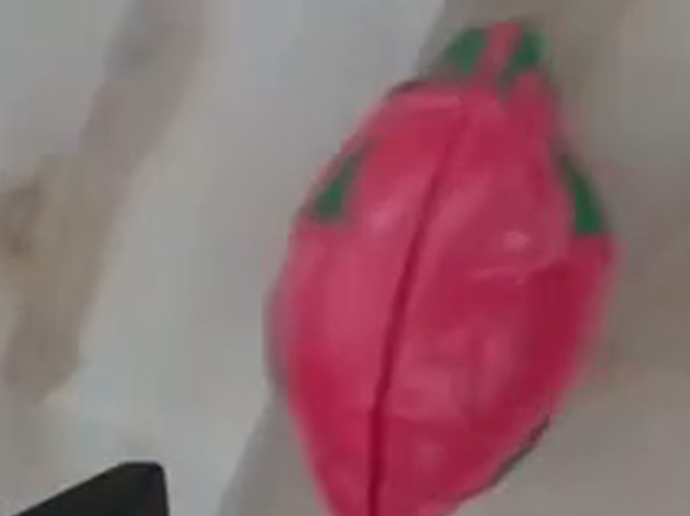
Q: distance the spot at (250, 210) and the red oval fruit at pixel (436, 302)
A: 0.059 metres.
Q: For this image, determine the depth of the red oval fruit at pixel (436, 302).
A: 0.135 metres.
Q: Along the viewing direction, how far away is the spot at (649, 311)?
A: 0.175 metres.
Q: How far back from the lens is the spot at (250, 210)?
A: 0.185 metres.
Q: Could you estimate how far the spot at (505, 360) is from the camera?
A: 0.138 metres.
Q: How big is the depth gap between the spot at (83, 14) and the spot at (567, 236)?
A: 0.045 metres.
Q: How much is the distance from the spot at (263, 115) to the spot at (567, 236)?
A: 0.064 metres.
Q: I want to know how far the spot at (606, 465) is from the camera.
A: 0.181 metres.
